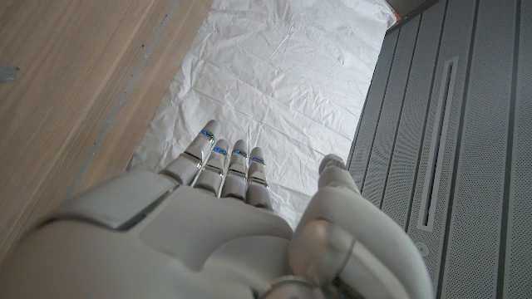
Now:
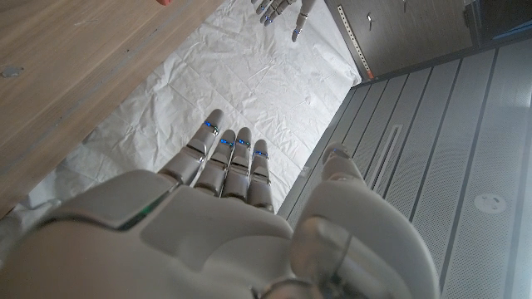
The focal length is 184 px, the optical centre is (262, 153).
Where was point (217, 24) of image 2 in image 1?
[224, 7]
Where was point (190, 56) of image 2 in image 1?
[205, 50]
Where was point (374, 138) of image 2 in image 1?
[423, 84]
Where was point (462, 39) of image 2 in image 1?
out of view
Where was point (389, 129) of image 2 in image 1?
[440, 67]
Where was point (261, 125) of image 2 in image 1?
[296, 104]
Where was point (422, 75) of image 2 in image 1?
out of view
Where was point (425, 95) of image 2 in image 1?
[481, 11]
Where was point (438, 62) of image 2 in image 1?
out of view
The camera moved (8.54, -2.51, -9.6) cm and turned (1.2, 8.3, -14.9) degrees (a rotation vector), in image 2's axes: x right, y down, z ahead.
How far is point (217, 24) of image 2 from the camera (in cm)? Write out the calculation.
Match in image 1: (224, 7)
Lens distortion: small, but non-square pixels can throw off triangulation
Estimated depth ~ 81.7 cm
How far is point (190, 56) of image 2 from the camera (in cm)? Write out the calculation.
Match in image 1: (205, 50)
Lens distortion: small, but non-square pixels can throw off triangulation
Estimated depth ~ 76.5 cm
